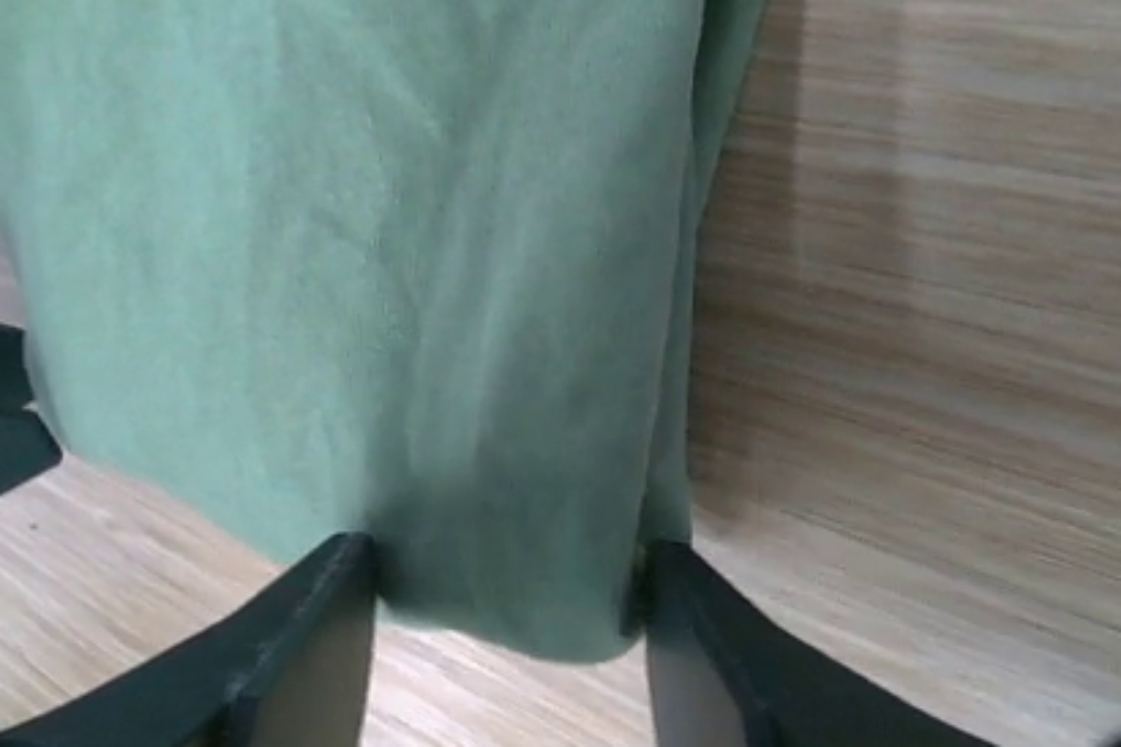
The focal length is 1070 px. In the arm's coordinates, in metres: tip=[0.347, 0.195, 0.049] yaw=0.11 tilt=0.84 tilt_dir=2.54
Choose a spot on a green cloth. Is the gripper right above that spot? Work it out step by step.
Green cloth: at (350, 72)
Going straight down, the gripper lands at: (539, 541)
Gap right in the image: about -0.044 m
Gap up in the image: about 0.063 m
Image right, in the arm's axes = (cos(yaw), sin(yaw)) = (cos(0.11), sin(0.11)) = (0.994, 0.110)
Image up, in the arm's axes = (-sin(yaw), cos(yaw)) = (-0.110, 0.994)
Move = gap right * image right + gap up * image up = -0.044 * (0.994, 0.110) + 0.063 * (-0.110, 0.994) = (-0.051, 0.058) m
Target = tip + move = (0.347, 0.195) + (-0.051, 0.058) = (0.296, 0.253) m
Distance to move = sqrt((-0.051)^2 + 0.058^2) = 0.077 m
Lined up (within 0.02 m)? 0.077 >= 0.02, so no
